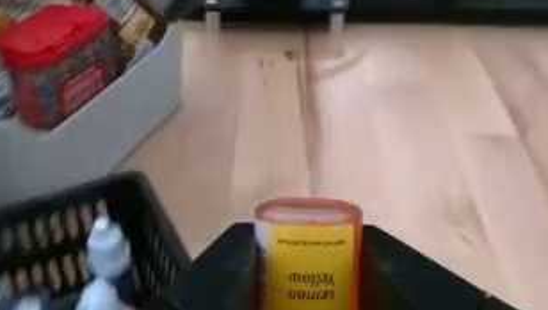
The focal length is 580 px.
[request] Please determine whether point x=513, y=157 is closer to the camera than point x=232, y=284.
[reply] No
[request] Along the viewing direction, how far away is the lemon-yellow vial at x=303, y=282, in centimeters? Just the number.
[reply] 9.3
[request] Tell me if point x=152, y=138 is farther away than point x=45, y=305.
[reply] Yes
[request] Which is the far one, point x=477, y=122 or point x=271, y=255?
[reply] point x=477, y=122
[request] Looking at this photo, what's the depth of point x=370, y=122, in centimeters? Just the number.
[reply] 39.3
[request] Could you tell me how far apart point x=152, y=138 and the lemon-yellow vial at x=303, y=282 really are, in centimeters? Just the number.
[reply] 29.5
[request] Point x=232, y=284 is how far from point x=370, y=122, in centimeters? Just the number.
[reply] 32.4
